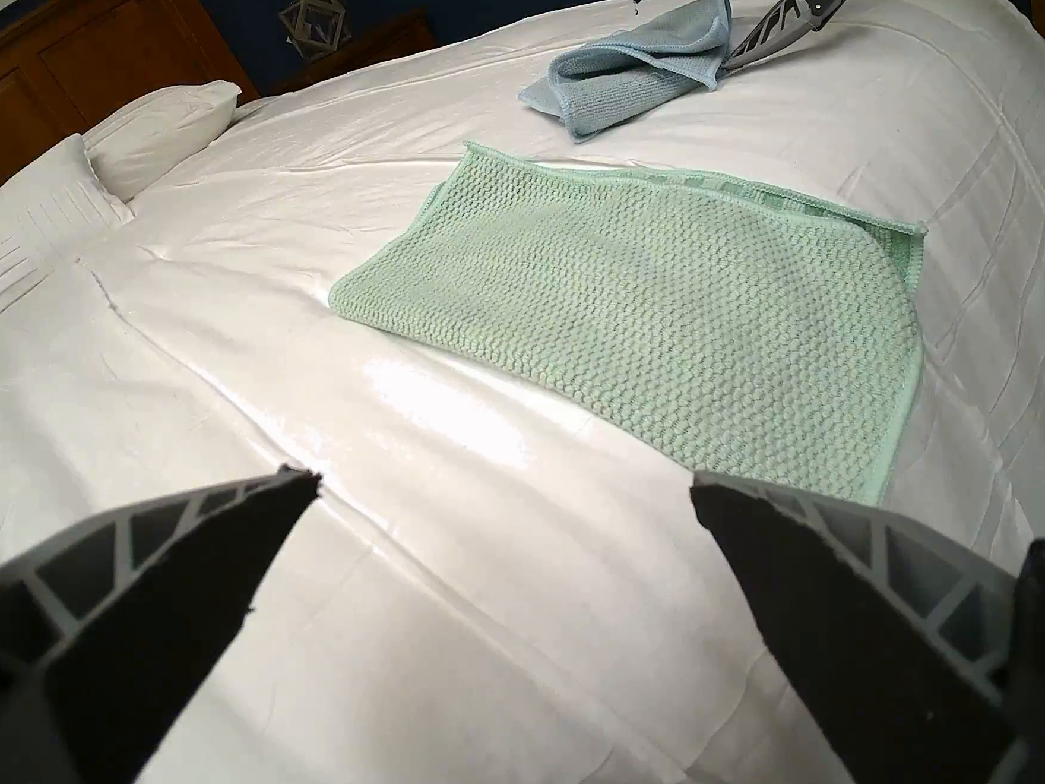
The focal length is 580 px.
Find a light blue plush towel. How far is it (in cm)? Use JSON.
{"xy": [602, 83], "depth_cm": 36.9}
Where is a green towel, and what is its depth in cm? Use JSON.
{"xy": [734, 320], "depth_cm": 22.1}
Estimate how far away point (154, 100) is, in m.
1.262
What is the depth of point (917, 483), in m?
0.210
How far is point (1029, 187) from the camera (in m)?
0.314
